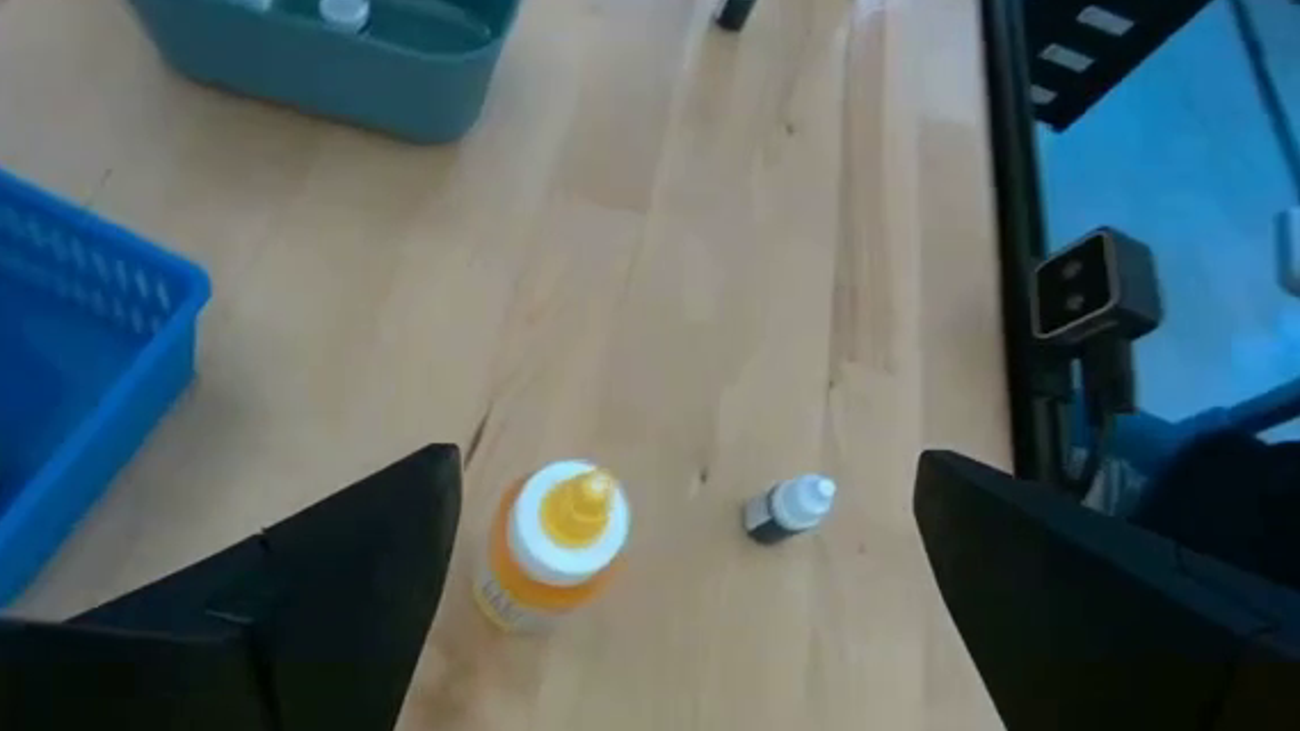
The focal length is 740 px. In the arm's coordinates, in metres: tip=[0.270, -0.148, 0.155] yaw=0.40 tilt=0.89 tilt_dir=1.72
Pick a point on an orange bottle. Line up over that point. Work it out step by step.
Orange bottle: at (560, 521)
Spot straight below the gripper: (572, 576)
Gap right in the image: about -0.005 m
Gap up in the image: about 0.011 m
Image right, in the arm's axes = (cos(yaw), sin(yaw)) = (cos(0.40), sin(0.40)) = (0.921, 0.389)
Image up, in the arm's axes = (-sin(yaw), cos(yaw)) = (-0.389, 0.921)
Move = gap right * image right + gap up * image up = -0.005 * (0.921, 0.389) + 0.011 * (-0.389, 0.921) = (-0.009, 0.008) m
Target = tip + move = (0.270, -0.148) + (-0.009, 0.008) = (0.261, -0.140) m
Length of the move = sqrt((-0.009)^2 + 0.008^2) = 0.012 m
Lined up already (within 0.02 m)? 0.012 < 0.02, so yes
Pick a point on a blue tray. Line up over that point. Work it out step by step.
Blue tray: at (58, 362)
Spot straight below the gripper: (572, 576)
Gap right in the image: about -0.158 m
Gap up in the image: about 0.080 m
Image right, in the arm's axes = (cos(yaw), sin(yaw)) = (cos(0.40), sin(0.40)) = (0.921, 0.389)
Image up, in the arm's axes = (-sin(yaw), cos(yaw)) = (-0.389, 0.921)
Move = gap right * image right + gap up * image up = -0.158 * (0.921, 0.389) + 0.080 * (-0.389, 0.921) = (-0.177, 0.012) m
Target = tip + move = (0.270, -0.148) + (-0.177, 0.012) = (0.093, -0.136) m
Length of the move = sqrt((-0.177)^2 + 0.012^2) = 0.177 m
Lined up already (within 0.02 m)? 0.177 >= 0.02, so no
